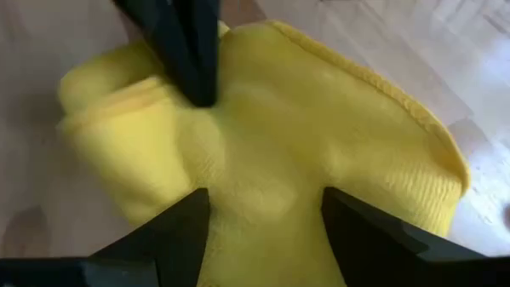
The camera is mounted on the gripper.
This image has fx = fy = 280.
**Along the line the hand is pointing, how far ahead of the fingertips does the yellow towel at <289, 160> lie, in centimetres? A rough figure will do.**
1 centimetre

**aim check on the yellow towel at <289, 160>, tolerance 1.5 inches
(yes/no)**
Yes

